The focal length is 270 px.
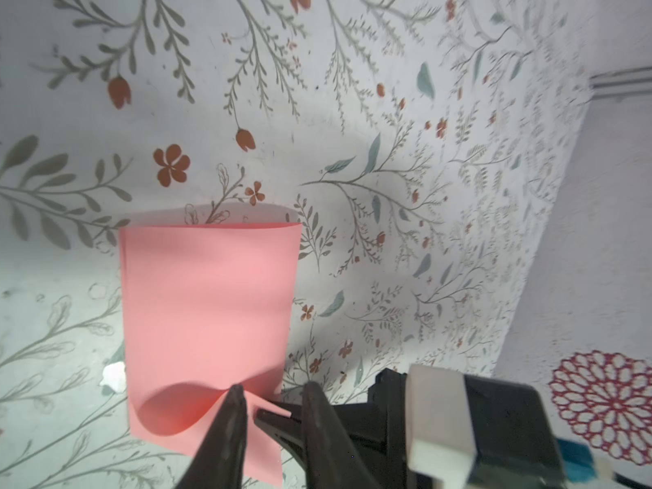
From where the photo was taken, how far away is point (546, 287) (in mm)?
666

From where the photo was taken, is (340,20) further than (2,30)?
Yes

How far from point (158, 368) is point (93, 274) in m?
0.057

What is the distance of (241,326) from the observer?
0.510ft

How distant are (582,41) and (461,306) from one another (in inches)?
16.28

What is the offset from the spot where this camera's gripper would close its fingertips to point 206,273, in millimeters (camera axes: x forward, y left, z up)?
(40, 44, 36)

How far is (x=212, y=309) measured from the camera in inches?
5.50

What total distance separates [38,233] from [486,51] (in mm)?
365

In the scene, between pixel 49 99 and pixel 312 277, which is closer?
pixel 49 99

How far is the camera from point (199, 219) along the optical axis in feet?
0.416

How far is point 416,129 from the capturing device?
0.782 ft

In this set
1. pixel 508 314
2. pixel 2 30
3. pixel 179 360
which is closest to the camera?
pixel 2 30

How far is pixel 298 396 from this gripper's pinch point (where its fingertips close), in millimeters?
138

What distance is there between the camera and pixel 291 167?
159 millimetres

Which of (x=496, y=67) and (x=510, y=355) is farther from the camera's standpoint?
(x=510, y=355)

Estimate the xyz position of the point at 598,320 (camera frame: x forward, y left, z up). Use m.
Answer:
(0.619, -0.500, -0.132)

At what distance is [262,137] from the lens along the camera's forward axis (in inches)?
5.56

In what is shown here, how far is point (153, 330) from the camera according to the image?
0.122m

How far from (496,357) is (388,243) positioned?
0.538 metres

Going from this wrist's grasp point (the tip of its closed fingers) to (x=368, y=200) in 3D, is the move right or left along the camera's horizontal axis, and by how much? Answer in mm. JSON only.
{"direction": "right", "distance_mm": 48}

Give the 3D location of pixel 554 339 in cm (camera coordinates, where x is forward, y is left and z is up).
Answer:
(65.0, -45.2, -17.9)

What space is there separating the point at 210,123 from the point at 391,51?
0.141 metres

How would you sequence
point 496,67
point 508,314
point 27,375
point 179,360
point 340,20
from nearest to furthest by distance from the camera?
point 27,375 → point 179,360 → point 340,20 → point 496,67 → point 508,314

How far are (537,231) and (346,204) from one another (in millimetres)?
553

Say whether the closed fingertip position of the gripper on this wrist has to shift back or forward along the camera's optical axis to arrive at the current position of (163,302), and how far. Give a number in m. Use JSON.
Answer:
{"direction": "forward", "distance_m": 0.029}

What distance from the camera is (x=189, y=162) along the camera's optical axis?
118mm

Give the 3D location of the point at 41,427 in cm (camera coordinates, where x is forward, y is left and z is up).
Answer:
(9.8, 12.2, -7.4)
